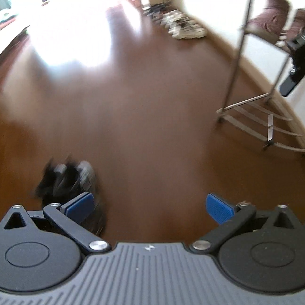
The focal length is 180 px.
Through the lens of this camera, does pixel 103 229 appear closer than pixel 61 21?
Yes

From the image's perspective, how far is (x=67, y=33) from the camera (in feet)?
4.87

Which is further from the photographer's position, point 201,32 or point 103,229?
point 201,32

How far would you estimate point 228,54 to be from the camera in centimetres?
101.3

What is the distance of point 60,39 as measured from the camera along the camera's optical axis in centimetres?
141.4

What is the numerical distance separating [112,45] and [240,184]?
4.272ft

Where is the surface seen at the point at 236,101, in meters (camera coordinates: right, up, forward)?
(0.435, 0.266, 0.800)

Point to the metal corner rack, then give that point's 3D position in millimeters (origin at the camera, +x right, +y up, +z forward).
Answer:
[268,117], at (588, 178, 728)

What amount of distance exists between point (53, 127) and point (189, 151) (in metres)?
0.69

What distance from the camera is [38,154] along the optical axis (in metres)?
0.74

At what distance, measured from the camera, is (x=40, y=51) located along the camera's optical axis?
135.8 centimetres

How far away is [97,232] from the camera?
56.0 centimetres

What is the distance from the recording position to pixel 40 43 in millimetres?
1504

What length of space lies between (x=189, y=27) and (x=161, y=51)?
0.37 meters

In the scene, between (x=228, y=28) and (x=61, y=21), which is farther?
(x=61, y=21)

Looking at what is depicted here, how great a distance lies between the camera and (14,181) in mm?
683

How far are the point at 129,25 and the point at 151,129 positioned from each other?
129.4 centimetres

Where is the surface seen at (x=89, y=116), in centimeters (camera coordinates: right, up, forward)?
(-31.7, 18.1, 81.7)
